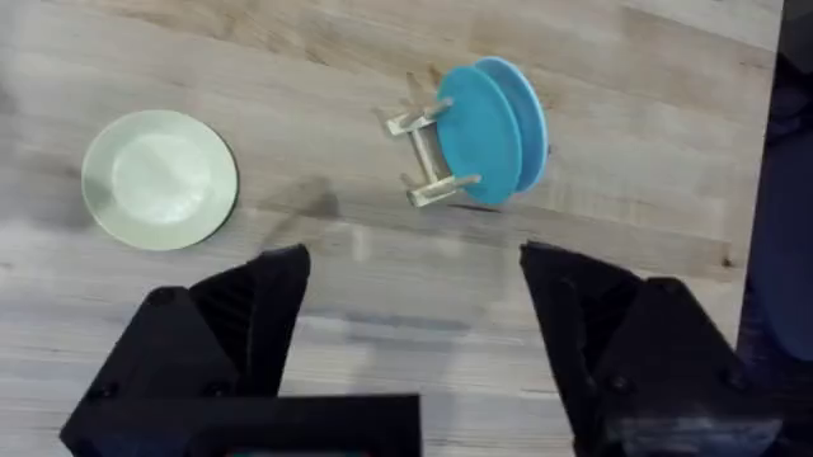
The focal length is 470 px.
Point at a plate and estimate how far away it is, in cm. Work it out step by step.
Location: (159, 170)
Edge pixels: (159, 111), (159, 249)
Span in pixels = 249 - 111 = 138 px
Physical span ≈ 11.3 cm
Depth = focal length * physical span / span in pixels = 470 * 11.3 / 138 = 38.5 cm
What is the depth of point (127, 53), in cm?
37.7
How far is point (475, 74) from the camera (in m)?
0.347
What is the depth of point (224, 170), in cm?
38.8
